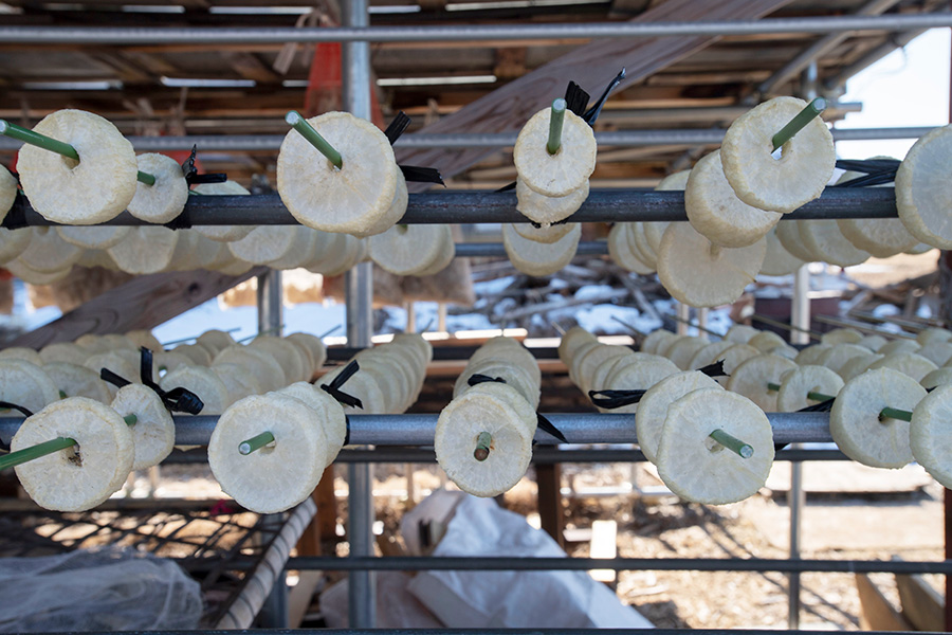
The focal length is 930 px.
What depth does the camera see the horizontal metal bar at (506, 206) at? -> Roughly 72.7 cm.
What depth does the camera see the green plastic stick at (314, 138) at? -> Roughly 60.6 cm.
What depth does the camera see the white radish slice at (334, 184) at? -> Roughly 65.5 cm.
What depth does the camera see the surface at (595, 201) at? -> Roughly 71.8 cm.
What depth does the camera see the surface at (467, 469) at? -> Roughly 66.6 cm.
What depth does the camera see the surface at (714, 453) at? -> Roughly 65.1 cm.
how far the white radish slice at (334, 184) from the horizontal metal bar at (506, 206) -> Around 14.3 cm, point to point.
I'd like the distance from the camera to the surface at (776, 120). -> It's 62.4 cm away.
